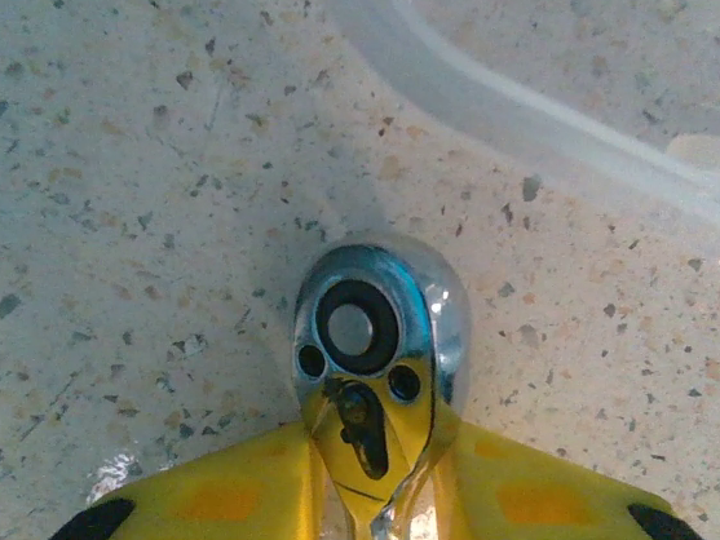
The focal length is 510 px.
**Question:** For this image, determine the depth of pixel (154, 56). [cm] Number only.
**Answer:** 8.5

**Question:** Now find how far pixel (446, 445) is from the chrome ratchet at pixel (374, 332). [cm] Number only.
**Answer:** 2.5

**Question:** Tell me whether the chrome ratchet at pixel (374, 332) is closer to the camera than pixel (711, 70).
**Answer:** yep

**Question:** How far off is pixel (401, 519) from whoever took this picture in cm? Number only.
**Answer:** 8.1

